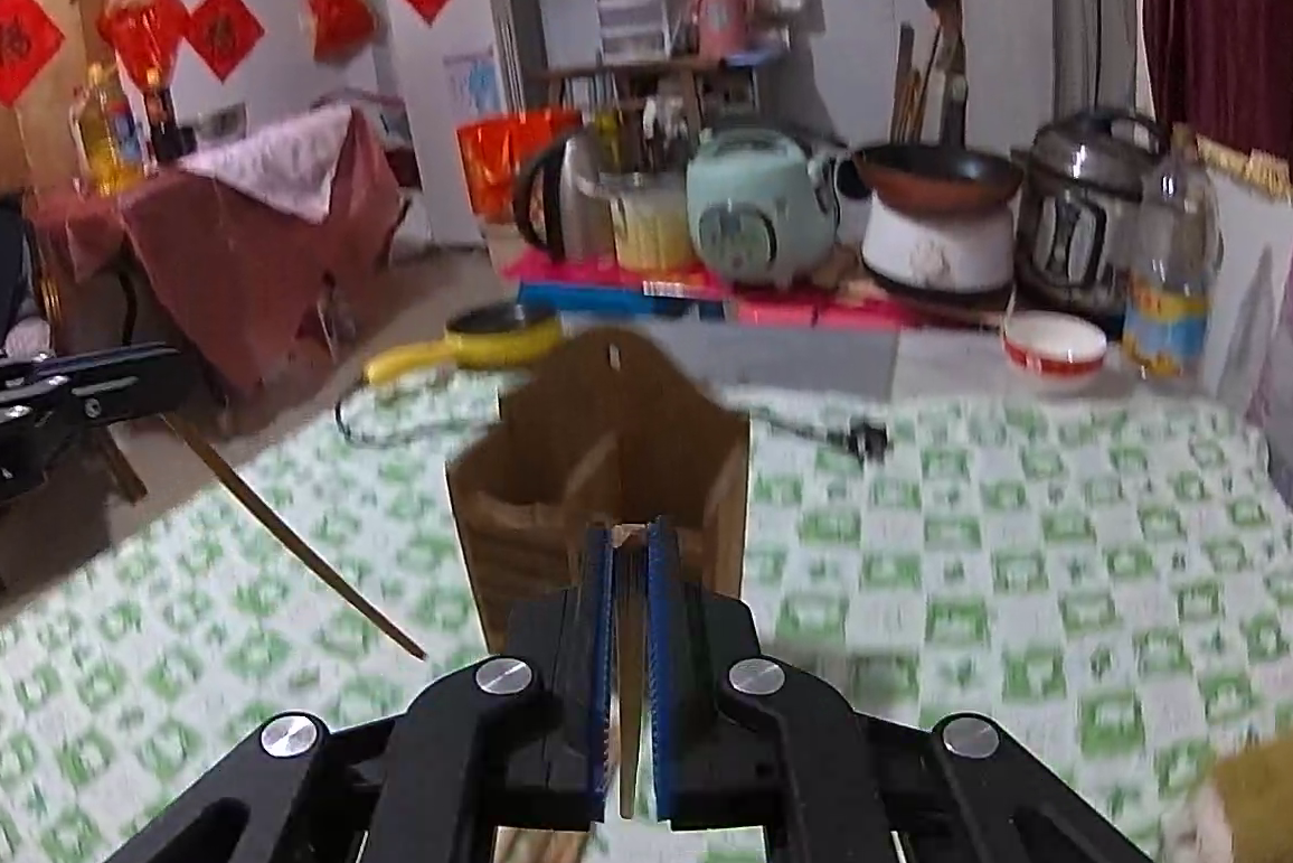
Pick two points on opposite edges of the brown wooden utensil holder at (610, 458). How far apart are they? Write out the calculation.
Actual size: about 15.8 cm
Edges: (452, 510), (749, 441)
Apparent size = sqrt((749 - 452)^2 + (510 - 441)^2) = 305 px
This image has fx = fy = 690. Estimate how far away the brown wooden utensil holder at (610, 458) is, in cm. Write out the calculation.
Distance from the camera = focal length * actual size / apparent size = 690 * 15.8 / 305 = 35.7 cm
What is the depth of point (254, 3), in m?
2.29
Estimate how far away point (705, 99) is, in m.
2.14
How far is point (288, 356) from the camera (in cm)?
196.4
